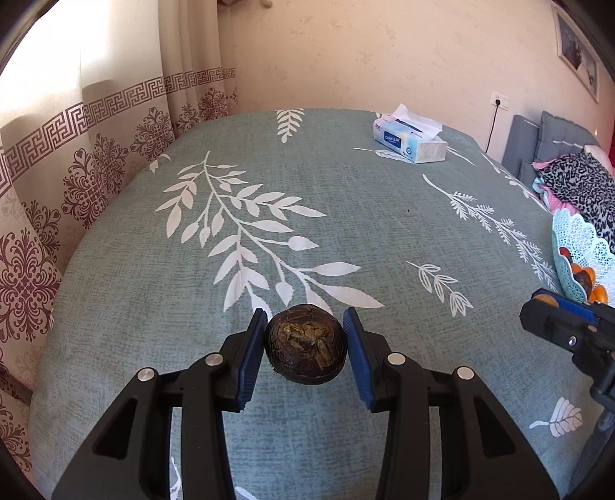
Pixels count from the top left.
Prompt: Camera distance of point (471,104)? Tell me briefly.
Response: Roughly 902 millimeters from the viewpoint.

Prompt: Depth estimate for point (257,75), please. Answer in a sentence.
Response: It's roughly 858 millimeters from the lens.

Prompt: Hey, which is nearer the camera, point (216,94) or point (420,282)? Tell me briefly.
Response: Point (420,282), by the look of it.

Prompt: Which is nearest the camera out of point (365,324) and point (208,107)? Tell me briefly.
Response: Should be point (365,324).

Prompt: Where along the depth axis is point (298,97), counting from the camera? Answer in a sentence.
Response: I'd estimate 953 millimeters.

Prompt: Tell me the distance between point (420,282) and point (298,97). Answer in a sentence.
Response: It comes to 1090 millimeters.

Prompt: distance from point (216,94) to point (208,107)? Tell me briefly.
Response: approx 53 millimeters

